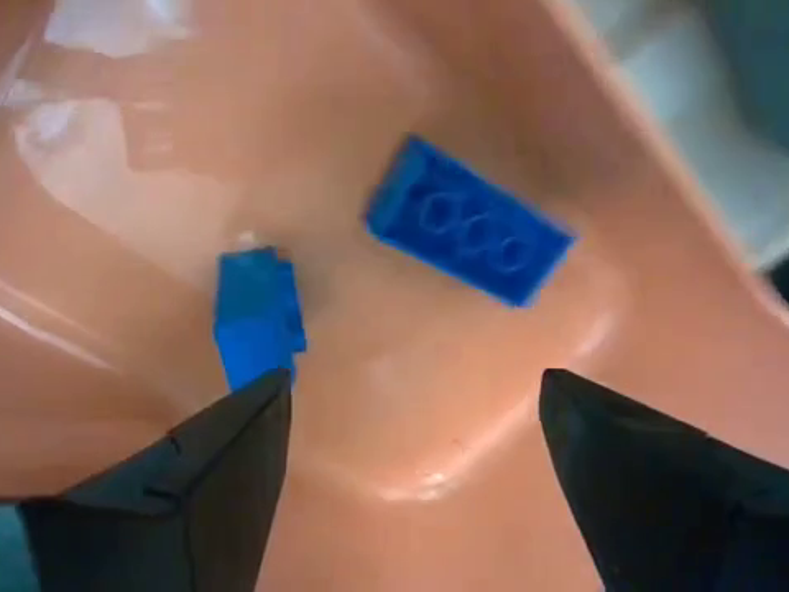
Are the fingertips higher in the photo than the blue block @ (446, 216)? no
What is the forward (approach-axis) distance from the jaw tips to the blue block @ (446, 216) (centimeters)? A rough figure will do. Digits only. 7
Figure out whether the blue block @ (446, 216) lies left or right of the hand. right
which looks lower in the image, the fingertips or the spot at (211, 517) the spot at (211, 517)
